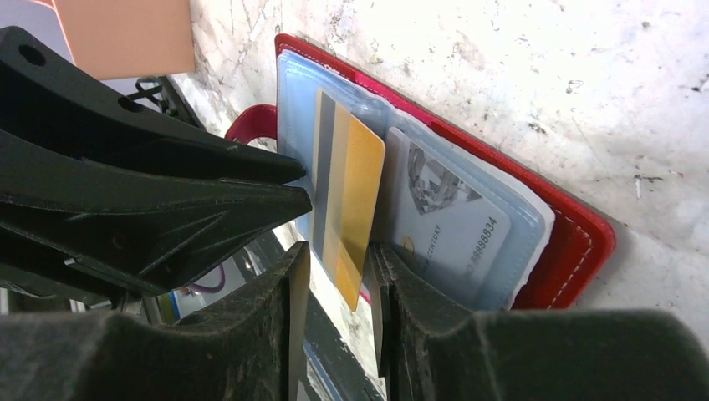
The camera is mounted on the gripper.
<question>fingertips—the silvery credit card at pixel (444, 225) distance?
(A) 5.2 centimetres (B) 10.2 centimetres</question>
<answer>A</answer>
